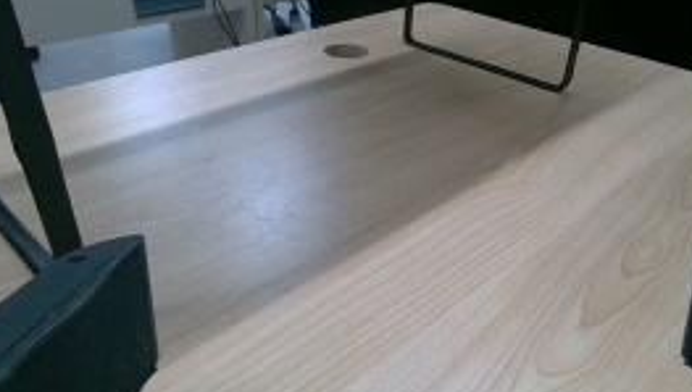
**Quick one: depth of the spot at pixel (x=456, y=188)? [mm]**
461

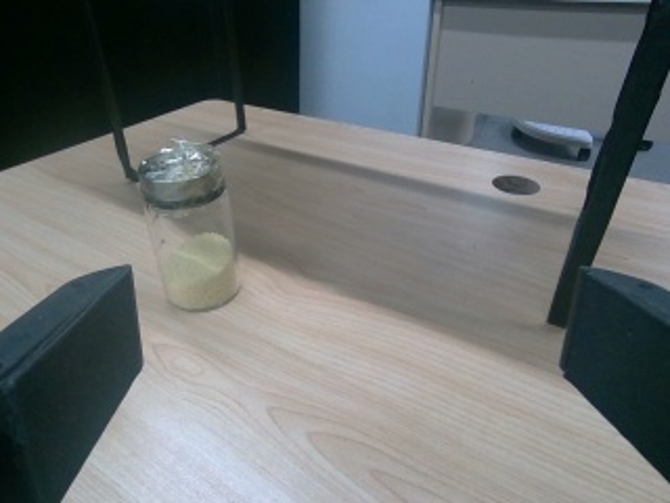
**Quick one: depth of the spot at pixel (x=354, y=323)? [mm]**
375

